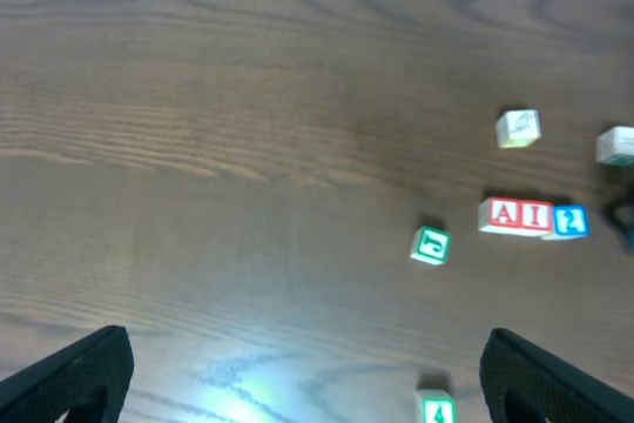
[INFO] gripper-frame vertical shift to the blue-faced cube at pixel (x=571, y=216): Down 10 cm.
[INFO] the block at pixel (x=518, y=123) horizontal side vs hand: Right.
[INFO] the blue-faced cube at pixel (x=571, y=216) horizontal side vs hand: Right.
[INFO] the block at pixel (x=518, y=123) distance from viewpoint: 40 cm.
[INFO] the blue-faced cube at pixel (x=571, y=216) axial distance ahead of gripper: 26 cm.
